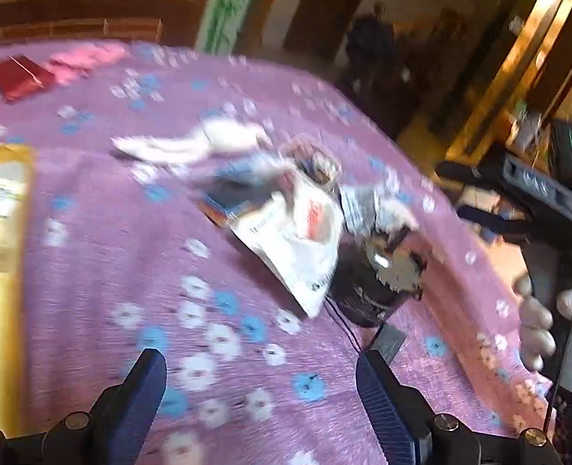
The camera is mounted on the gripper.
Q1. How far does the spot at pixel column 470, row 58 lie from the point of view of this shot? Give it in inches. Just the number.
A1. 66.7

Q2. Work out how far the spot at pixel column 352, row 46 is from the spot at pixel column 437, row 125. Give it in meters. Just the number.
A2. 1.527

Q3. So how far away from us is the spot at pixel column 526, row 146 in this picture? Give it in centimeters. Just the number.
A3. 206.1

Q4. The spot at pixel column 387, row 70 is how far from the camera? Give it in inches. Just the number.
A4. 118.2

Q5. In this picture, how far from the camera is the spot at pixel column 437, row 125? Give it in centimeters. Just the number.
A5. 203.0

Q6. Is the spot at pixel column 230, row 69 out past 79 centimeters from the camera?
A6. no

